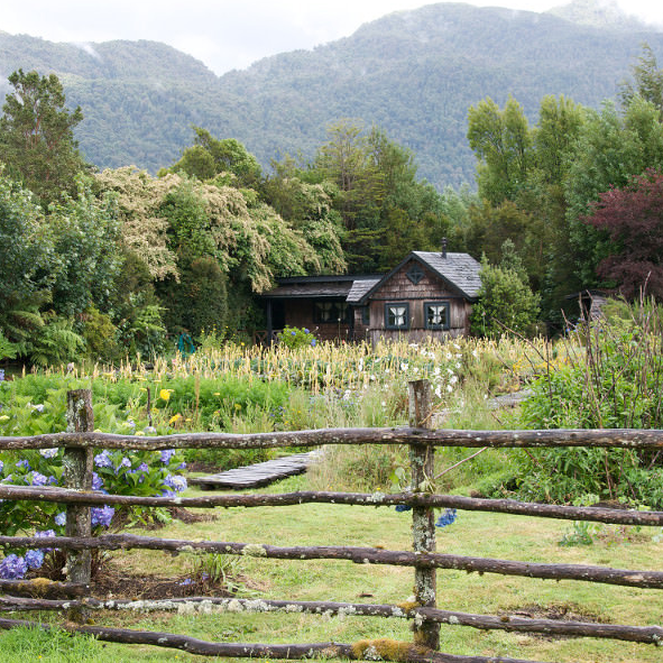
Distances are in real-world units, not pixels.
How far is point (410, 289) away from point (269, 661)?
75.7 ft

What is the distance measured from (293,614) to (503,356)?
9.55 meters

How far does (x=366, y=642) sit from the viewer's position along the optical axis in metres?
3.42

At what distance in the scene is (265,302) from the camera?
105 ft

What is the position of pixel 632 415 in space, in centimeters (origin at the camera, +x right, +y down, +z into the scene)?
(250, 70, 616)

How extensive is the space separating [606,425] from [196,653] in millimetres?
4036

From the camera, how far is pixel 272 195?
35.2 m

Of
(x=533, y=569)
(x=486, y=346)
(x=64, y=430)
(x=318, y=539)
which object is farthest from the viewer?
(x=486, y=346)

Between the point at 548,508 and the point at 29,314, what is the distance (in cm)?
1340

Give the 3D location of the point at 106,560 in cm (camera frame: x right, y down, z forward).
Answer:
(-142, 144, 467)

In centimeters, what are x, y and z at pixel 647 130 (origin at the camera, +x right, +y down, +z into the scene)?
(1240, -787, 2898)

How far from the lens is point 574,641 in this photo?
3834 mm

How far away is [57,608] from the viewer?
389 centimetres

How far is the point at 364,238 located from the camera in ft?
126

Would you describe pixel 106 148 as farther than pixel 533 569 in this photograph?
Yes

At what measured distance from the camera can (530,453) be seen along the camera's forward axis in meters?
6.48

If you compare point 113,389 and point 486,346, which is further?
point 486,346

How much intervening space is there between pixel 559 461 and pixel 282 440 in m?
3.21

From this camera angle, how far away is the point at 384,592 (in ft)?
14.9

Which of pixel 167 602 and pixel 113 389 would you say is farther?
pixel 113 389

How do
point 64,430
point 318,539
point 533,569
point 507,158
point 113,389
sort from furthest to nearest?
point 507,158 > point 113,389 > point 318,539 > point 64,430 > point 533,569

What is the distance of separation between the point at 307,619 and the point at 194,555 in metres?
0.97

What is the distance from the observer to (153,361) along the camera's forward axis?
20.0 meters
